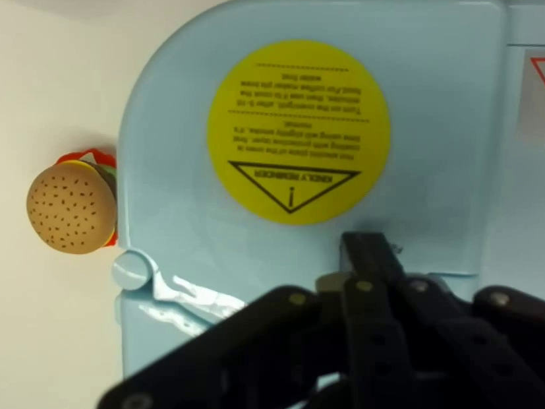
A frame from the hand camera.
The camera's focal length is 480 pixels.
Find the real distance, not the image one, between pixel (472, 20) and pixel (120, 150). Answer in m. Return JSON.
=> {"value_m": 0.133}
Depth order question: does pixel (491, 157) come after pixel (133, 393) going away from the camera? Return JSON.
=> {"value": true}
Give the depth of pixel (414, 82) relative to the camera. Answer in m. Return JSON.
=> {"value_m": 0.166}
